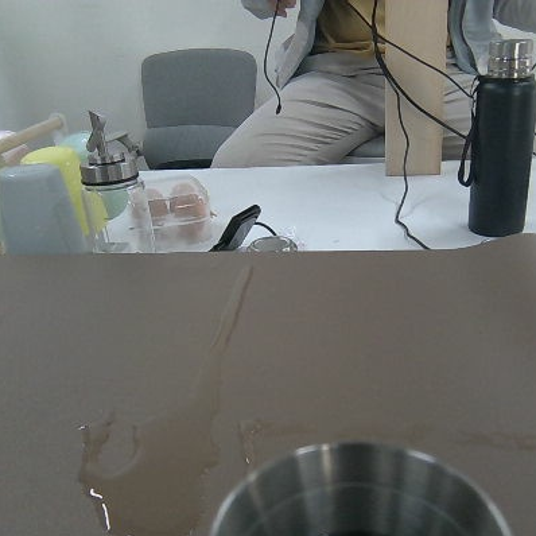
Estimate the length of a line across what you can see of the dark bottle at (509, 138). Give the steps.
Actual span: about 6.9 cm
Edge pixels: (473, 135), (533, 140)
Apparent span = sqrt((533 - 473)^2 + (140 - 135)^2) = 60 px
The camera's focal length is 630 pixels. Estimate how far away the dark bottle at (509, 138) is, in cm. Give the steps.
Depth = focal length * actual span / apparent span = 630 * 6.9 / 60 = 72.5 cm
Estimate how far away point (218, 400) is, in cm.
33.8
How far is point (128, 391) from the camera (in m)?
0.351
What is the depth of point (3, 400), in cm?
35.1
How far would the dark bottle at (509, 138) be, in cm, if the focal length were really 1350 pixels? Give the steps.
Depth = focal length * actual span / apparent span = 1350 * 6.9 / 60 = 155.2 cm
